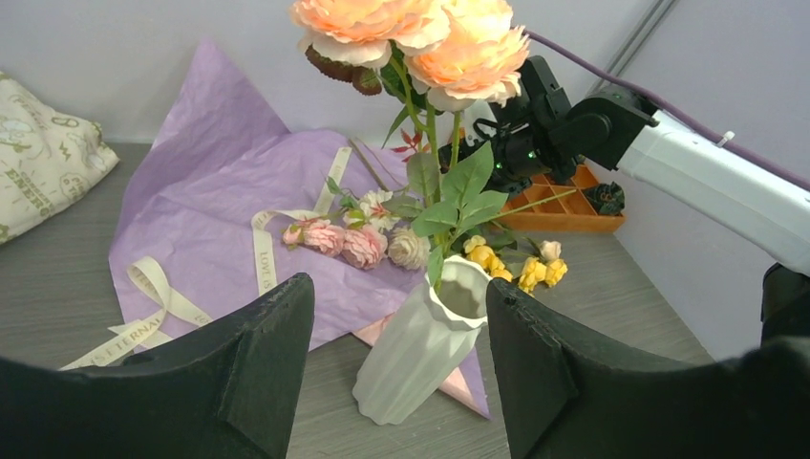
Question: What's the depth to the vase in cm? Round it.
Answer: 36 cm

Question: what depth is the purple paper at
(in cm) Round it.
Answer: 64 cm

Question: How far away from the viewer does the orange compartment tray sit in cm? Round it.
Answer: 84 cm

